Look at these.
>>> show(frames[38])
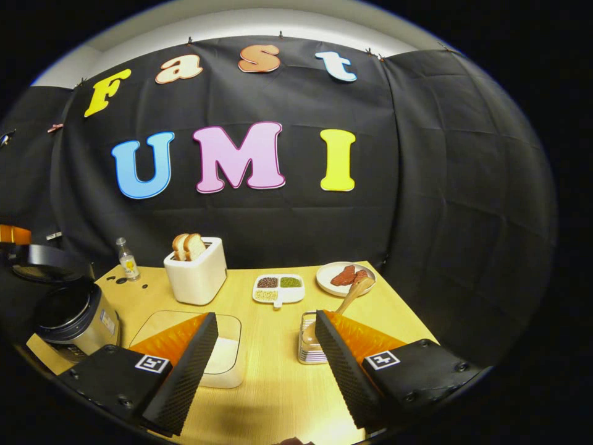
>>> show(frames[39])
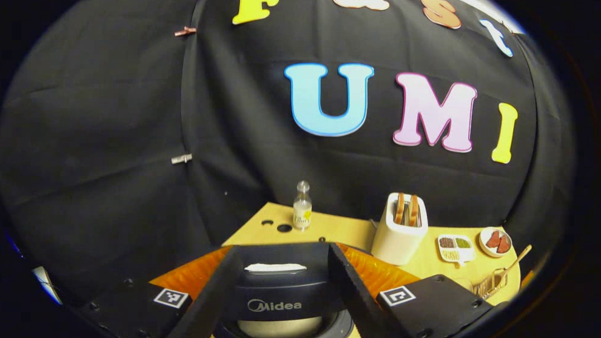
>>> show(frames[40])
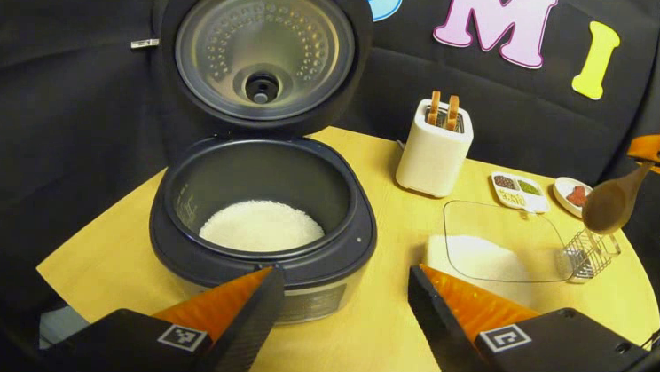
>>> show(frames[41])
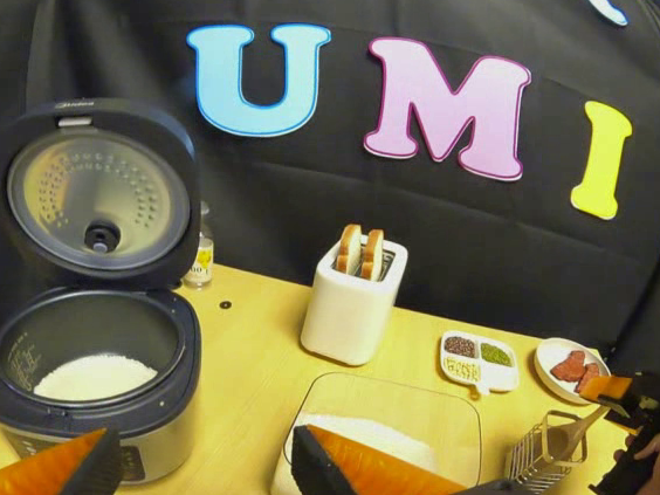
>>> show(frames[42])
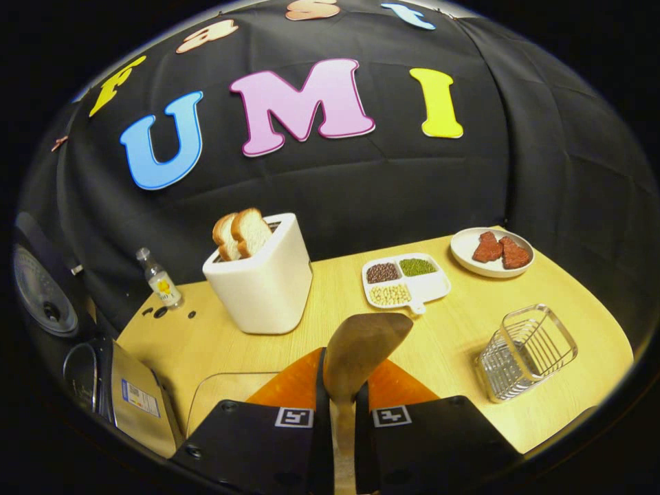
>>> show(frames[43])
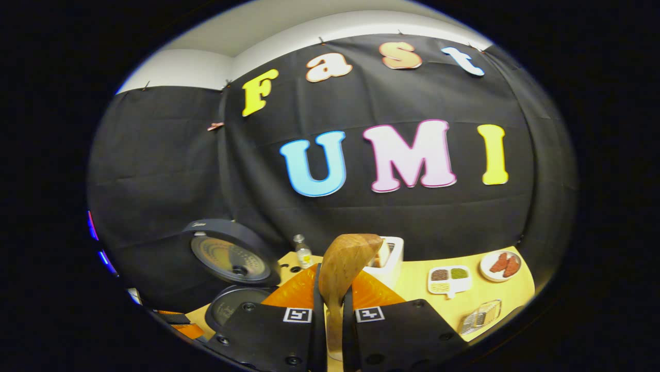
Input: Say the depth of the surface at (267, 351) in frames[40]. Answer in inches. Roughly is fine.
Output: Roughly 11 inches.
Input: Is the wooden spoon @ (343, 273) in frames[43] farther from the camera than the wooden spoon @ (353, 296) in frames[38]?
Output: No.
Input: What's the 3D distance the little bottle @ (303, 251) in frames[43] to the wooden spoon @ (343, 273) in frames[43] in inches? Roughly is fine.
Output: Roughly 24 inches.
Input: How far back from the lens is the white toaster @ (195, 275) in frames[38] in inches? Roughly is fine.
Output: Roughly 18 inches.
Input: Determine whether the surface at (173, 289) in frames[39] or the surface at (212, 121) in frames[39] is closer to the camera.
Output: The surface at (173, 289) in frames[39].
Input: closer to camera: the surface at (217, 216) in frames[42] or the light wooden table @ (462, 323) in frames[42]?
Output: The light wooden table @ (462, 323) in frames[42].
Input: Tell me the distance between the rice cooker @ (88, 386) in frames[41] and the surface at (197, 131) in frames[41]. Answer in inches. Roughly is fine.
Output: Roughly 26 inches.
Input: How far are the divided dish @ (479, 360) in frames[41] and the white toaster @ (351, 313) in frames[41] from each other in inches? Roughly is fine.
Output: Roughly 11 inches.
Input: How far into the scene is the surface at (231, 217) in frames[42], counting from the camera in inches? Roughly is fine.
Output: Roughly 13 inches.
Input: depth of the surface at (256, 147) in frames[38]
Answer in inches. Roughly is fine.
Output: Roughly 29 inches.
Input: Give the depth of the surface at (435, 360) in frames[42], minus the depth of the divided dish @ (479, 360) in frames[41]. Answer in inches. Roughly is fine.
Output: -15 inches.
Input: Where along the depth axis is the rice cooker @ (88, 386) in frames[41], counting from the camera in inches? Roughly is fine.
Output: Roughly 13 inches.
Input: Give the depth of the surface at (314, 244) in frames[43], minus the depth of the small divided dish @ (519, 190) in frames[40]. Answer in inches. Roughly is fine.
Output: 9 inches.
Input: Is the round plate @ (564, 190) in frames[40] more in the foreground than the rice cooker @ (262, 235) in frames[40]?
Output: No.
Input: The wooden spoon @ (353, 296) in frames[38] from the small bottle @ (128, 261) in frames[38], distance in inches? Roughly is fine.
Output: Roughly 30 inches.
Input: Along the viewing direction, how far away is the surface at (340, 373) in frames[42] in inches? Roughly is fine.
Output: Roughly 3 inches.
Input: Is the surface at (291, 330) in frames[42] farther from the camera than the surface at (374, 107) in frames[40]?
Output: No.
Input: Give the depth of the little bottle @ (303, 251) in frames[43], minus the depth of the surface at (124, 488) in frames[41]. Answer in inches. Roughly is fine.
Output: 15 inches.
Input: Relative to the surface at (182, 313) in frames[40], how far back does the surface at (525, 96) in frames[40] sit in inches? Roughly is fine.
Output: Roughly 22 inches.
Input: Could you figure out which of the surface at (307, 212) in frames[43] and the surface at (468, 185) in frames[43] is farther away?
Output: The surface at (307, 212) in frames[43].
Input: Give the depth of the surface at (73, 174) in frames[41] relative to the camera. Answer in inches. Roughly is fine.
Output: Roughly 12 inches.
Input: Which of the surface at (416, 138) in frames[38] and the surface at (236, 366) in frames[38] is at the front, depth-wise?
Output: The surface at (236, 366) in frames[38].
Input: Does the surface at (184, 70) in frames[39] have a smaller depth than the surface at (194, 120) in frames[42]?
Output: No.
